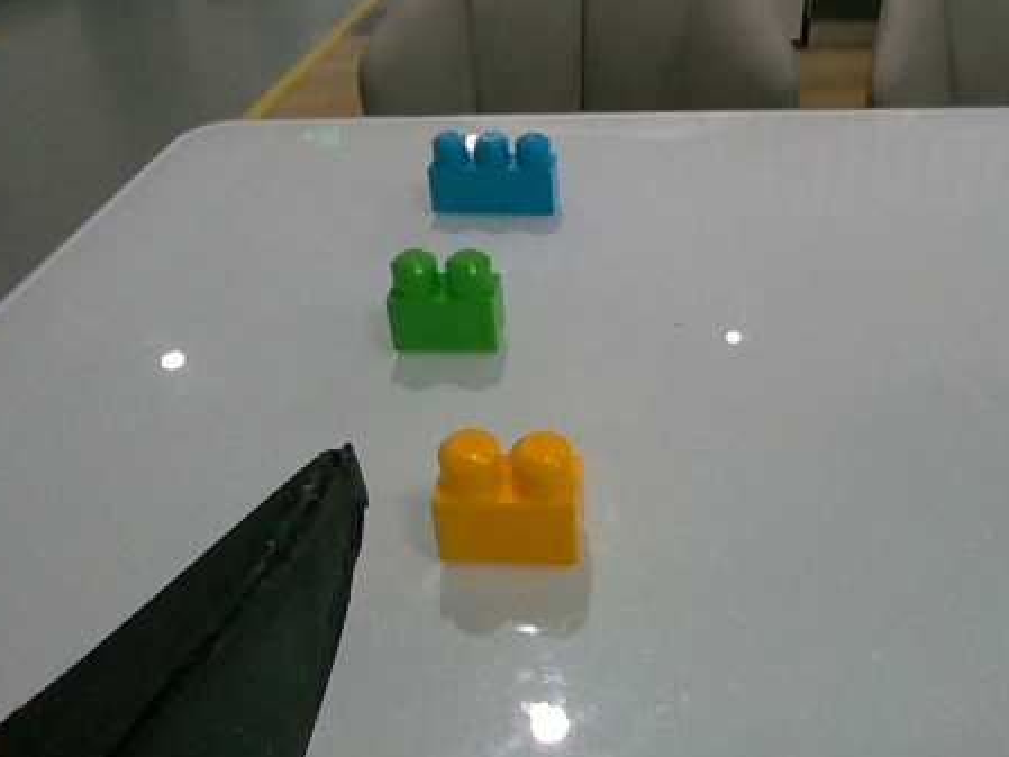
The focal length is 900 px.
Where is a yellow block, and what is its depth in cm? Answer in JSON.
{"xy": [506, 497], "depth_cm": 38.6}
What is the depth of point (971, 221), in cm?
68.7
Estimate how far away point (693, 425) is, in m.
0.49
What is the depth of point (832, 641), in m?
0.37
